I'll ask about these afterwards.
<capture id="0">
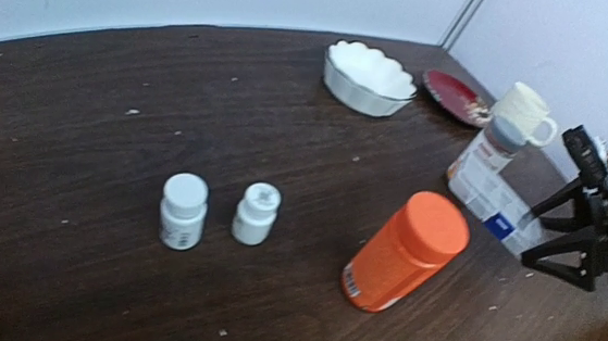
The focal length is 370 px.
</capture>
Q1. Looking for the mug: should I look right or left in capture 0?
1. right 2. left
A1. 1.

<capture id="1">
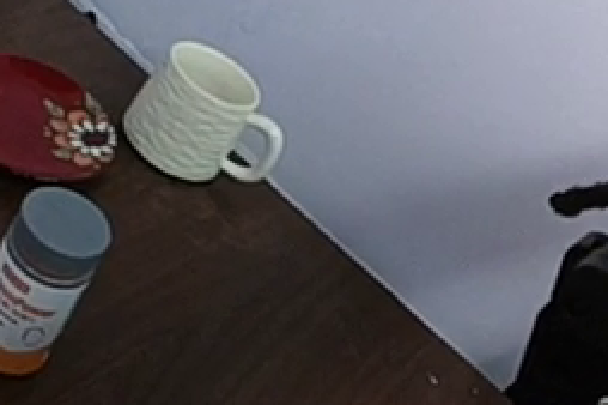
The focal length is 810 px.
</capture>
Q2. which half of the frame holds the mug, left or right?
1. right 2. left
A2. 2.

